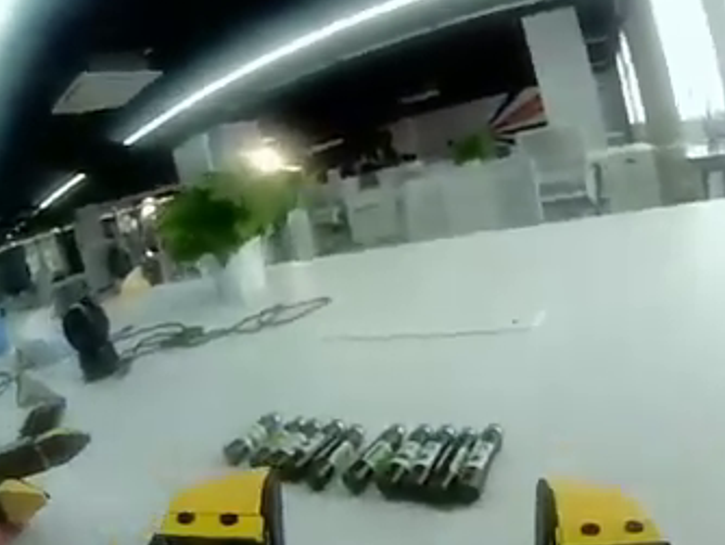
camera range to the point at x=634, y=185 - 2.416 metres
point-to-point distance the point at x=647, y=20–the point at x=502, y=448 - 4.556 metres
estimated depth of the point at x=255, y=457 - 0.359 metres
